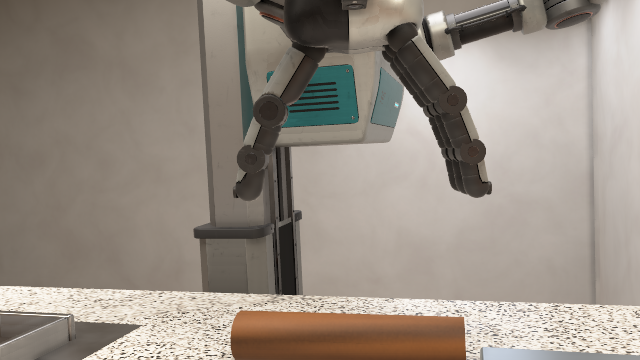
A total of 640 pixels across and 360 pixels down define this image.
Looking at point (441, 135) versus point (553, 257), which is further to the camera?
point (553, 257)

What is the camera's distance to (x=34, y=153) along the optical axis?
408.4 centimetres

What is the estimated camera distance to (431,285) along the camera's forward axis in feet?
10.926

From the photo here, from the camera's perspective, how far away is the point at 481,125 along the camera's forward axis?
10.437 feet

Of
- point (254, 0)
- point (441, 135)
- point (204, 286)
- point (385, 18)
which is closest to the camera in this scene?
point (385, 18)

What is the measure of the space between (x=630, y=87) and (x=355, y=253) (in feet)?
6.015

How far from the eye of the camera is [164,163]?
148.95 inches

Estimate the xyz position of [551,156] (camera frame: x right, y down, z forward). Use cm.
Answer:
(135.8, -13.8, 308.8)

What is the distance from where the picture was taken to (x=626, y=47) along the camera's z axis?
7.703 ft

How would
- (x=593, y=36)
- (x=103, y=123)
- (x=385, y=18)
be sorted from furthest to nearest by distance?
1. (x=103, y=123)
2. (x=593, y=36)
3. (x=385, y=18)

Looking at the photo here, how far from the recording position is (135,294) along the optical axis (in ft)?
1.928

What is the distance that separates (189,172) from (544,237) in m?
2.373

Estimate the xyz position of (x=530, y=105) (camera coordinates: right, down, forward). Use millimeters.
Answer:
(1239, -439, 3099)

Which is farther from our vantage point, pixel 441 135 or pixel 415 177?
pixel 415 177

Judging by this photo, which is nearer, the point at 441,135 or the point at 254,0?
the point at 441,135

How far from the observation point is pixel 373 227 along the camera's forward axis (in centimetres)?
340.4

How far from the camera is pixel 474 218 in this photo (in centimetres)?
323.1

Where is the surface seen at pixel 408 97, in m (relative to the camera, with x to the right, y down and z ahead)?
(0.552, -0.515, 3.286)

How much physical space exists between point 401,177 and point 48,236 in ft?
9.122

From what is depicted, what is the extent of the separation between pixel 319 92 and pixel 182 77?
3.206m

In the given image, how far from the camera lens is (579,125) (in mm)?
3036

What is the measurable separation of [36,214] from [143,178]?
1013 mm

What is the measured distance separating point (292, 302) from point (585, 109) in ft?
9.790
